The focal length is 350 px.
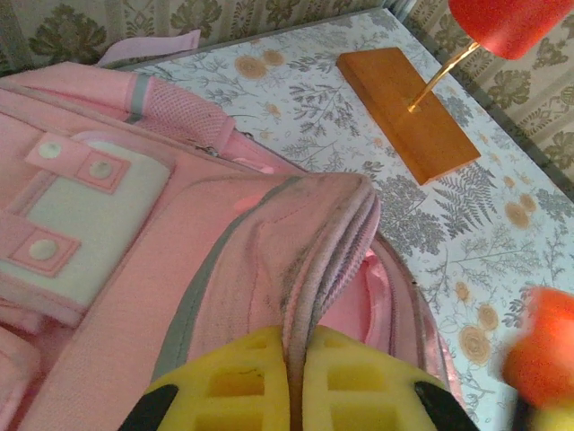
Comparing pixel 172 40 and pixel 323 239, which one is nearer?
pixel 323 239

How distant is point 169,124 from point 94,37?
0.145 m

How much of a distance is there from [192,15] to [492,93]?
1.716ft

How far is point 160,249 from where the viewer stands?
0.704ft

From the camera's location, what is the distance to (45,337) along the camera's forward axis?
19.2cm

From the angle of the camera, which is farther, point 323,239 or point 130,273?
point 130,273

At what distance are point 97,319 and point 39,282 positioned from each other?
4.1 cm

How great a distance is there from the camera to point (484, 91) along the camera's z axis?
626 millimetres

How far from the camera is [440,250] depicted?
0.404m

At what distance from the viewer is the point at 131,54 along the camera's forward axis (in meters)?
0.378

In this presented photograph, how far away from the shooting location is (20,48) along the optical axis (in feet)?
1.007

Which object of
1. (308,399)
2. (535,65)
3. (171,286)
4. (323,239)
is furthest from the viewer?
(535,65)

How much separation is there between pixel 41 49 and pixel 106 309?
0.273m

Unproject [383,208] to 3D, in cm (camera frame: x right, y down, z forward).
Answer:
(10.8, -0.8, 40.3)

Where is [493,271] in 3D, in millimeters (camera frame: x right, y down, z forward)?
(246, 67, 419)

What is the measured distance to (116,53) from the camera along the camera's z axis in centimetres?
36.7

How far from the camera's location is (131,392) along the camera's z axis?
0.175 m
